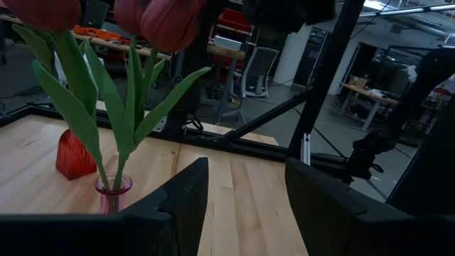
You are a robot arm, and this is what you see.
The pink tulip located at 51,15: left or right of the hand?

left

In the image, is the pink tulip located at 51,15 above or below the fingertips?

above

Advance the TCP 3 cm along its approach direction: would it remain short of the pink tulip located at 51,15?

yes

